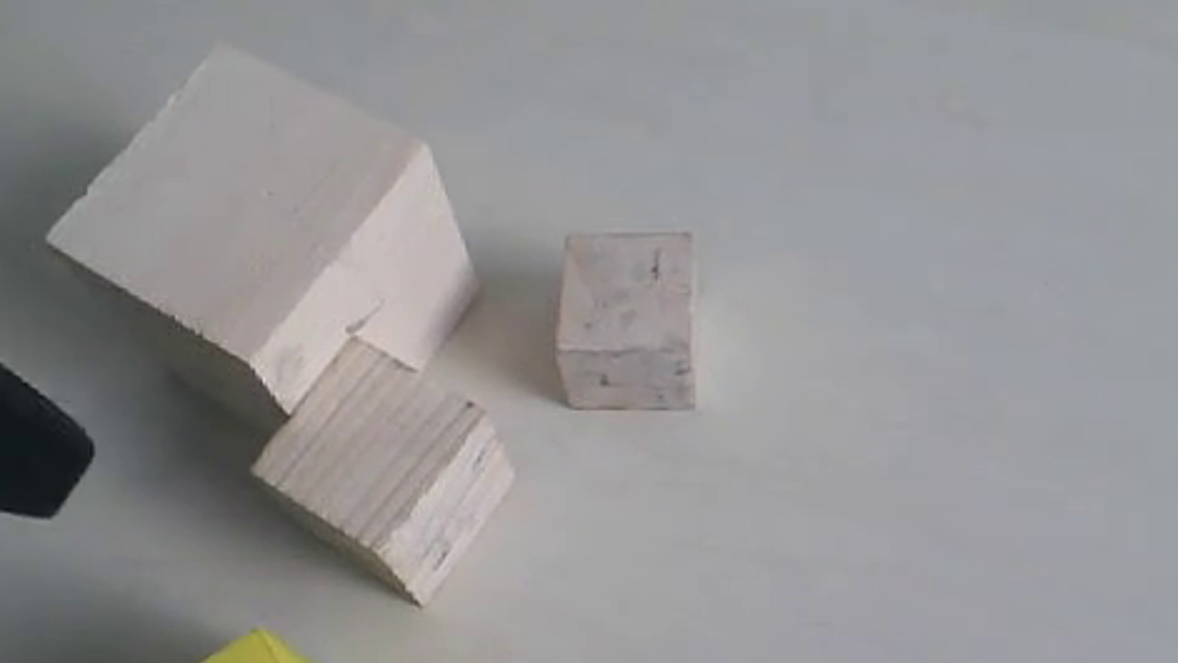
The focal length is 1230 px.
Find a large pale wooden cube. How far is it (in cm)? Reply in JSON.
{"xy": [281, 226], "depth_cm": 33.8}
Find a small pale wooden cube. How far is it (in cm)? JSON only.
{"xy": [624, 334], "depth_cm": 35.3}
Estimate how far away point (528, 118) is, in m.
0.44
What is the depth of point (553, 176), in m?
0.43
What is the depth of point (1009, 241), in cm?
38.7
